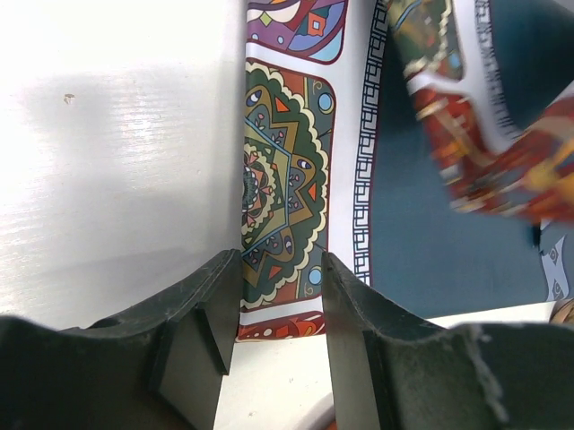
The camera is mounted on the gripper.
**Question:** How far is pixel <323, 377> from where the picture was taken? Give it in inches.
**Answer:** 8

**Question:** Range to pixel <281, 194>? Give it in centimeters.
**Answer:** 17

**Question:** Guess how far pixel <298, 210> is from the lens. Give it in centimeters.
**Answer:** 17

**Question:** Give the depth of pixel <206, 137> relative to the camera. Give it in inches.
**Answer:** 6

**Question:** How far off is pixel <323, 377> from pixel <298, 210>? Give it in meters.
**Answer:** 0.11

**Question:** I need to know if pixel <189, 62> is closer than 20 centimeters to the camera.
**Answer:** yes

